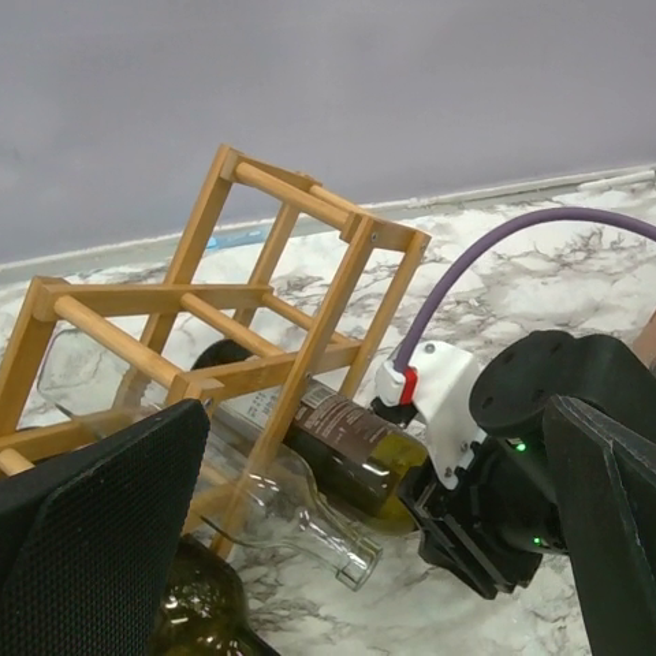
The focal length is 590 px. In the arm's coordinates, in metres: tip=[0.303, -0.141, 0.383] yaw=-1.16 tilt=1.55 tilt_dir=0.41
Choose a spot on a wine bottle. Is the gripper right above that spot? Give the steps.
Wine bottle: at (202, 615)
Going straight down, the gripper lands: below the picture
Offset right in the picture ~ -0.093 m
Offset up in the picture ~ 0.013 m
Picture right, in the arm's axes = (cos(yaw), sin(yaw)) = (cos(-1.16), sin(-1.16)) = (0.399, -0.917)
Picture up, in the arm's axes = (-sin(yaw), cos(yaw)) = (0.917, 0.399)
Move = offset right * picture right + offset up * picture up = -0.093 * (0.399, -0.917) + 0.013 * (0.917, 0.399) = (-0.025, 0.090) m
Goal = tip + move = (0.303, -0.141) + (-0.025, 0.090) = (0.278, -0.051) m
Length of the move = sqrt((-0.025)**2 + 0.090**2) = 0.093 m
Lined up (within 0.02 m)? 0.093 >= 0.02, so no
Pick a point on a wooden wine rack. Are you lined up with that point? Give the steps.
Wooden wine rack: at (0, 451)
Going straight down, the gripper lands: below the picture
Offset right in the picture ~ -0.211 m
Offset up in the picture ~ 0.083 m
Picture right, in the arm's axes = (cos(yaw), sin(yaw)) = (cos(-1.16), sin(-1.16)) = (0.399, -0.917)
Picture up, in the arm's axes = (-sin(yaw), cos(yaw)) = (0.917, 0.399)
Move = offset right * picture right + offset up * picture up = -0.211 * (0.399, -0.917) + 0.083 * (0.917, 0.399) = (-0.008, 0.227) m
Goal = tip + move = (0.303, -0.141) + (-0.008, 0.227) = (0.295, 0.086) m
Length of the move = sqrt((-0.008)**2 + 0.227**2) = 0.227 m
Lined up (within 0.02 m)? 0.227 >= 0.02, so no
